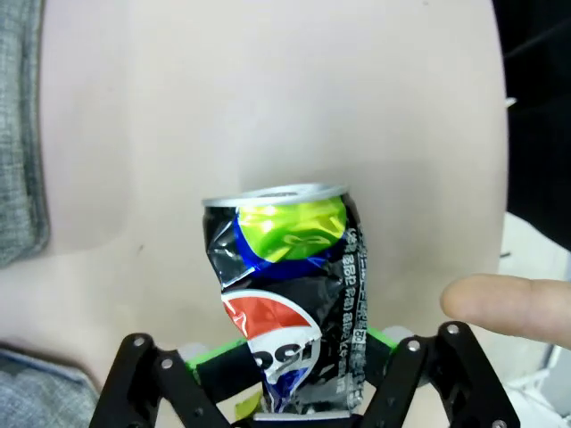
- Tell me the distance from the viewpoint to the point at (322,328).
- 9.6 centimetres
- In this picture, how far from the camera is the point at (186,165)?
- 15.8 centimetres
- How far apart, point to point, are the point at (239,301) and the point at (253,305)?
- 0.4 centimetres
- Can you tell if the point at (239,301) is more than 20 centimetres away from the camera?
- no
